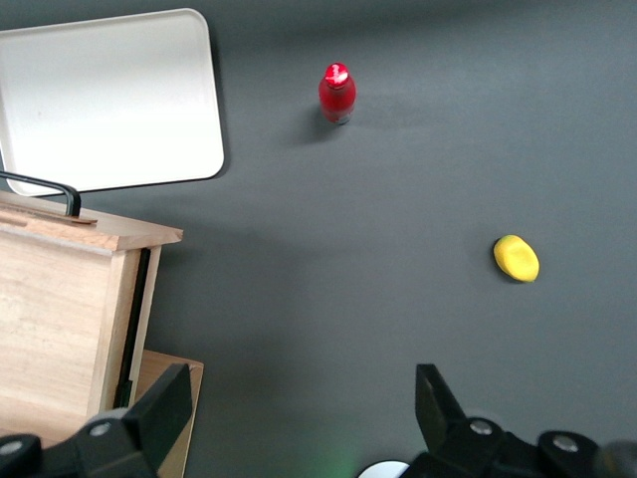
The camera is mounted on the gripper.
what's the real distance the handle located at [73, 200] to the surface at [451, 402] 0.434 m.
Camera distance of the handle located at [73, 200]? 0.406 m.
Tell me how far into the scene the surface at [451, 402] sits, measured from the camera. 0.110 m.
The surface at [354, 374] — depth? 0.680 m.
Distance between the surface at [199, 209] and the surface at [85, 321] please 0.258 m.
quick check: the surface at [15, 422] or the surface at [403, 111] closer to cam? The surface at [15, 422].
